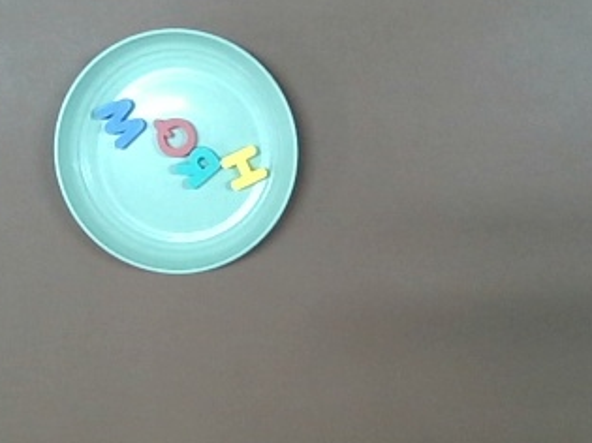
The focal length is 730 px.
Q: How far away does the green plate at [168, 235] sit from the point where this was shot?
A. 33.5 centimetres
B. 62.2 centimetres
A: B
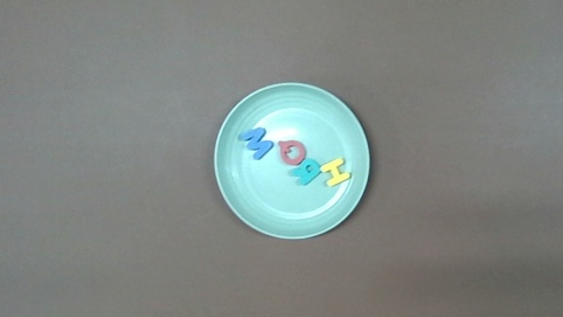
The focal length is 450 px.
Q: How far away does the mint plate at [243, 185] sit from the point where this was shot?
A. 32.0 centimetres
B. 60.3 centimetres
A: B
